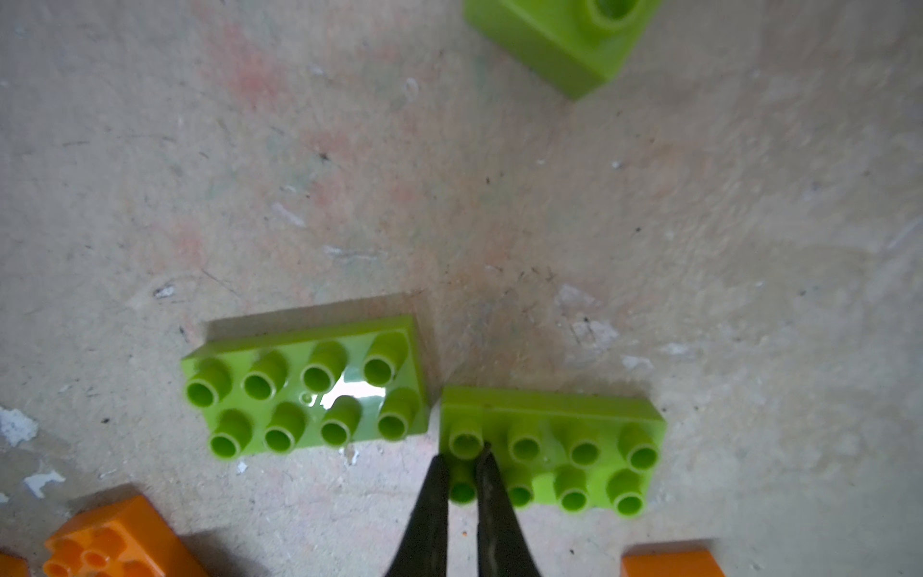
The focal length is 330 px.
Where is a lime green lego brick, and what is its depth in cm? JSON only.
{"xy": [575, 447], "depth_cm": 8.8}
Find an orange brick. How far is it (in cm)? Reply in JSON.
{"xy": [117, 539], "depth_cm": 10.9}
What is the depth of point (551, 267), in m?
0.088
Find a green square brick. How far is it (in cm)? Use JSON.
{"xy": [572, 39], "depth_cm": 5.6}
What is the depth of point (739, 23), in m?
0.071
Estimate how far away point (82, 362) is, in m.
0.100
